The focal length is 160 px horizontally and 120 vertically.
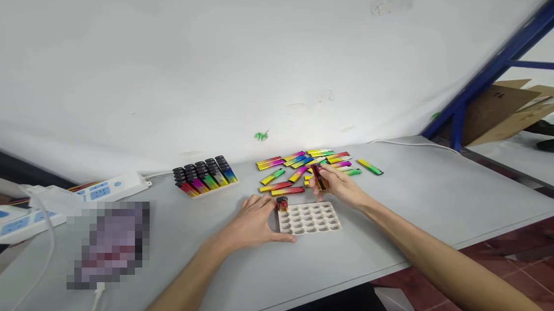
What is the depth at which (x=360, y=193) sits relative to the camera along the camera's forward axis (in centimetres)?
27.1

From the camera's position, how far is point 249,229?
25.1 cm

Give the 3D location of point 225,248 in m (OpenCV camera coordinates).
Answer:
(-0.076, 0.184, 0.226)

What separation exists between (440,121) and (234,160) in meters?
0.74

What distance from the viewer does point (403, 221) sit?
23.9 centimetres

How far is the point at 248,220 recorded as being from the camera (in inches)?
10.24

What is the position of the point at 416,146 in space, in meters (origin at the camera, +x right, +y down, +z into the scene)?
(0.513, -0.042, 0.543)

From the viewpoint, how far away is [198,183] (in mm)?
353

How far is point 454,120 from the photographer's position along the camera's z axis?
1.643 ft

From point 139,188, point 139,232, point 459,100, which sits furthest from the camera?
point 459,100

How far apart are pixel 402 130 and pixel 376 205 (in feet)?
1.60

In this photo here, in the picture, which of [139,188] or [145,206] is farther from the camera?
[139,188]

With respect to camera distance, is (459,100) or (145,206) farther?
(459,100)

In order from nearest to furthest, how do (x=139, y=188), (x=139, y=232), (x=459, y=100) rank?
1. (x=139, y=232)
2. (x=139, y=188)
3. (x=459, y=100)

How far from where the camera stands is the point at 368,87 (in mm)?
379

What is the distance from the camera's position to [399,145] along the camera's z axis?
563 mm

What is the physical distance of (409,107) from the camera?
46.5 centimetres

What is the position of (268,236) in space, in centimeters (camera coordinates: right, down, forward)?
(-1.5, 18.3, 25.7)

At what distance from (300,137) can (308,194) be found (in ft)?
0.72

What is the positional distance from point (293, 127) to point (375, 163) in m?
0.42

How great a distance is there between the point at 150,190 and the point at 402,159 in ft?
2.71

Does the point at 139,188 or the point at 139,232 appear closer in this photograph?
the point at 139,232

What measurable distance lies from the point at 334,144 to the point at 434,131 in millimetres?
414
